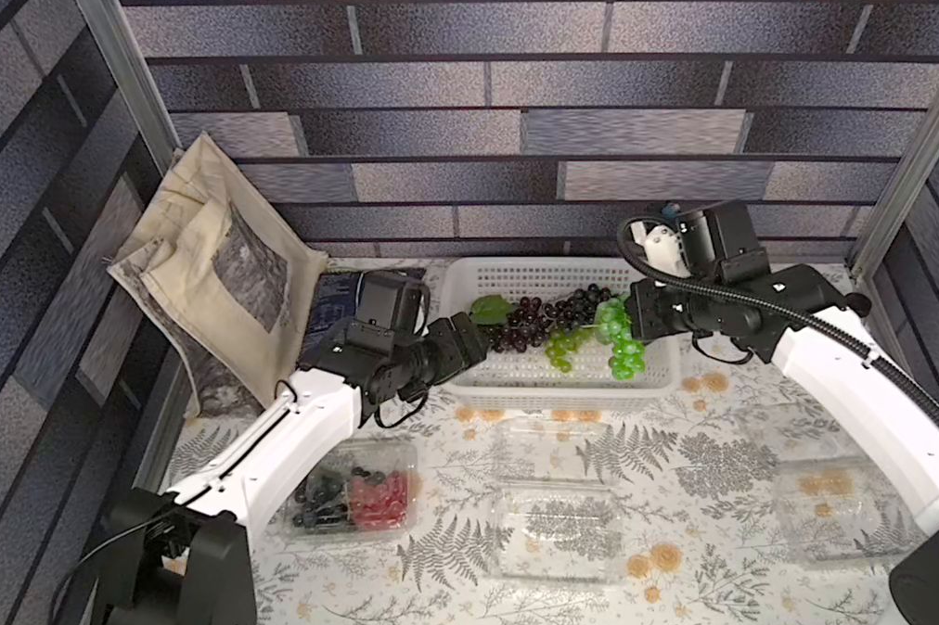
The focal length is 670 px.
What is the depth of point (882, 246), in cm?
122.0
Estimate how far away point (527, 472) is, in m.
0.972
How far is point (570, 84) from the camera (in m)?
1.017
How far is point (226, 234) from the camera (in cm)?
93.7
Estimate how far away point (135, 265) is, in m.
0.852
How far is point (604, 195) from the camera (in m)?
1.163
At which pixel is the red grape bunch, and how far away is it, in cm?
(381, 504), 86.7 cm
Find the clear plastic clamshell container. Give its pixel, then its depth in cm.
(359, 487), 88.8 cm
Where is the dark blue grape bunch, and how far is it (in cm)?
(322, 497), 87.9 cm
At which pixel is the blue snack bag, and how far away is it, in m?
(335, 298), 1.120 m
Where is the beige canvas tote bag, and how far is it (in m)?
(220, 279), 0.946 m
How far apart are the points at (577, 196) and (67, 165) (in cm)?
75.2
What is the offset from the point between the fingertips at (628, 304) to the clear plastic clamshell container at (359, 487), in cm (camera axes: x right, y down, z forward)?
-34.6, 24.0, 5.1
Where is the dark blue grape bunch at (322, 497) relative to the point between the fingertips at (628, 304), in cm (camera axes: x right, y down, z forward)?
-39.3, 25.1, 4.2
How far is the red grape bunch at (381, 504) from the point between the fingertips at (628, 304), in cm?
40.6
